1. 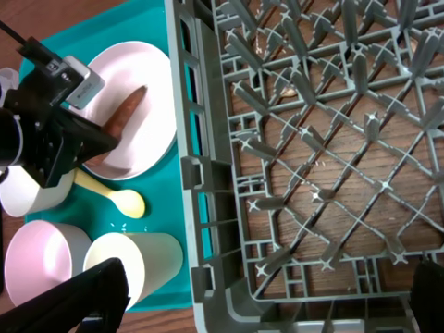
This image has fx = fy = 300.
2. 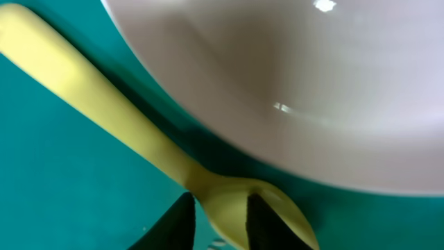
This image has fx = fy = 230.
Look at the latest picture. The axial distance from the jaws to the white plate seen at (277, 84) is 0.009 m.
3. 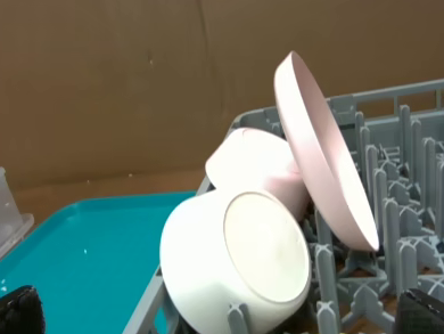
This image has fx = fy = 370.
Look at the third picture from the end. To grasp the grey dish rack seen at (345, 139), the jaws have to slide right.
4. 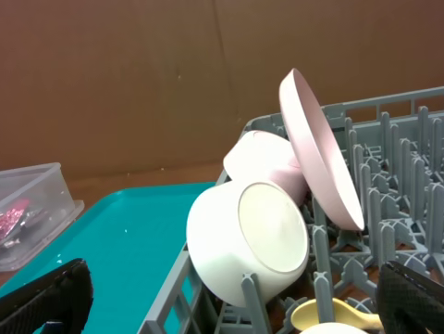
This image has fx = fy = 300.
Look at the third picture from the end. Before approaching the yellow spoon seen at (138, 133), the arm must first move 0.034 m to the left and 0.029 m up.
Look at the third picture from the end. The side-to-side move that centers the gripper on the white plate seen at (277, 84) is 0.021 m to the right.
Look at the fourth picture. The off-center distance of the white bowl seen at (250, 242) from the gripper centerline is 0.012 m to the right.
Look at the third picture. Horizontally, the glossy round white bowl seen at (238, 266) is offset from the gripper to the right.
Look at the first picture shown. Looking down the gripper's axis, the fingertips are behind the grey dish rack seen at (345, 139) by 0.226 m.
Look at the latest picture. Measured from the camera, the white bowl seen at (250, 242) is 0.233 m away.
